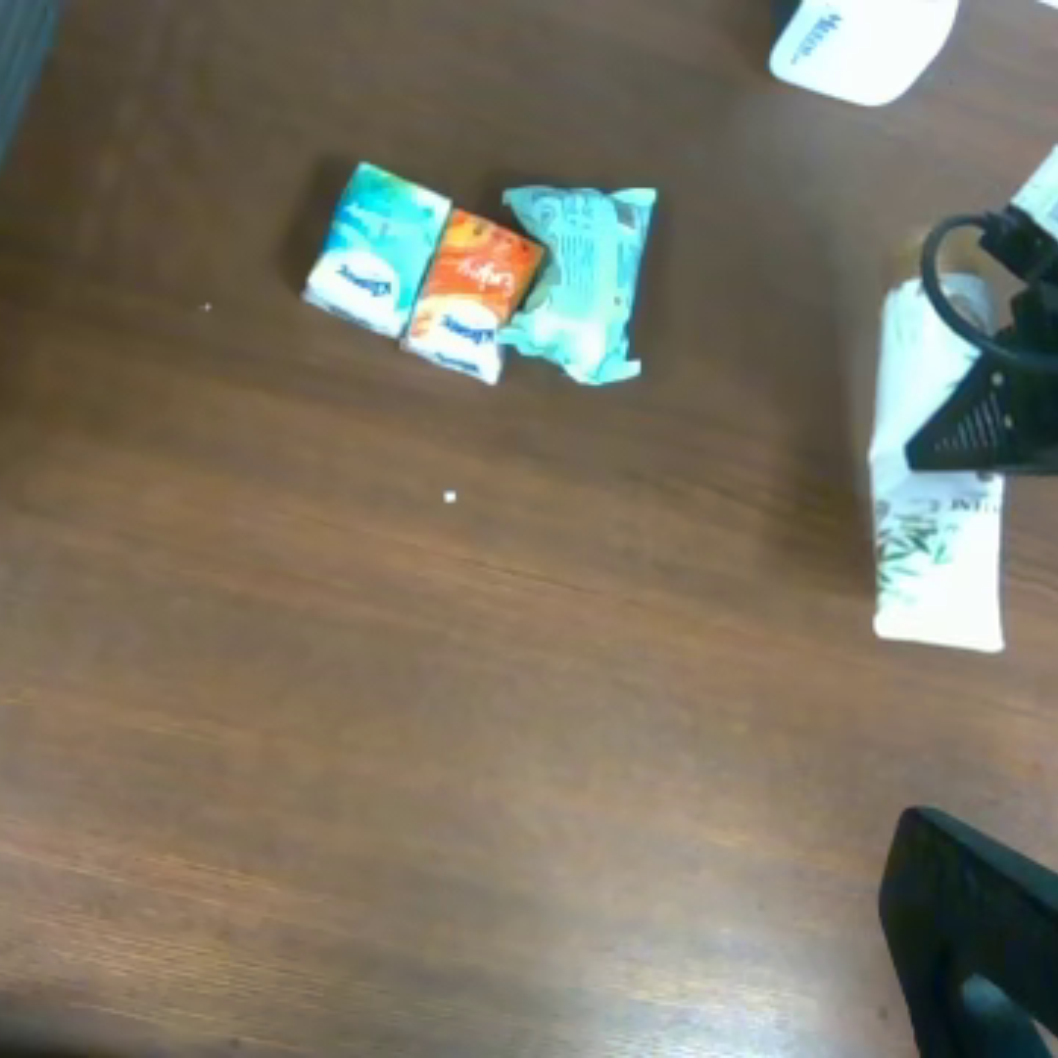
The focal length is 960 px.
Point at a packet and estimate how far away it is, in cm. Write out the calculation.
Pixel: (486, 263)
Opposite edges: (448, 365), (500, 227)
Apparent size = √((500 − 448)² + (365 − 227)²) = 147 px
Actual size ≈ 7.5 cm
Depth = focal length × actual size ÷ apparent size = 960 × 7.5 ÷ 147 = 49.0 cm
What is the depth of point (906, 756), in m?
0.49
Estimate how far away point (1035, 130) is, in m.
0.61
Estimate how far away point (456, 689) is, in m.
0.45
